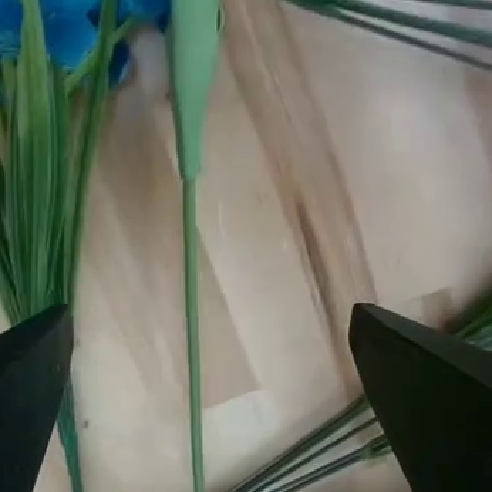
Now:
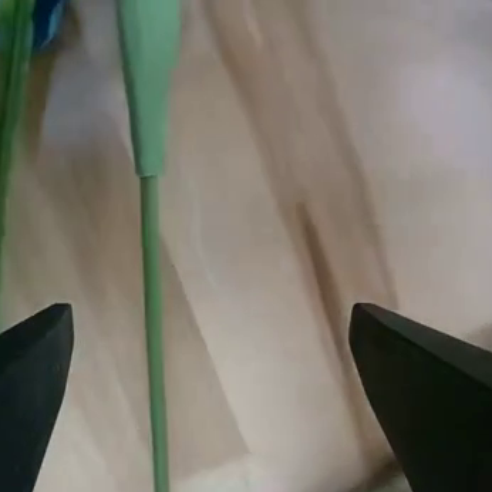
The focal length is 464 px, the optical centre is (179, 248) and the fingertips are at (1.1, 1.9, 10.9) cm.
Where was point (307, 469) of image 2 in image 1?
[304, 400]
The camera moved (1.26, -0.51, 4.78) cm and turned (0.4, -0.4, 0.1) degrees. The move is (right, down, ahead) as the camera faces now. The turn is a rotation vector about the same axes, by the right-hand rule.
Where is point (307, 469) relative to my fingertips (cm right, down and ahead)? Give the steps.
In image 1: (304, 400)
Lens distortion: small
Corrected for the turn = (304, 400) rotated by (-0.4, 0.4, -0.1) degrees = (308, 404)
Shift in y = 404 - 469 = -65 px
Pixels from centre = 404 - 248 = 156 px
Depth = (focal length * move down - pixels from centre * move ahead) / shift = (464 * (-0.51) - 156 * 4.78) / (-65) = (-236.64 - 745.68) / (-65) = -982.32 / (-65) = 15.1 cm
Right of the camera = (x - centre x) * depth / focal length = (307 - 179) * 15.1 / 464 = 4.2 cm
Down from the camera = (y - centre y) * depth / focal length = (469 - 248) * 15.1 / 464 = 7.2 cm
Offset = (right, down, depth) - fingertips = (4.2, 7.2, 15.1) - (1.1, 1.9, 10.9) = (3.1, 5.3, 4.2) cm
Between the fingers? no
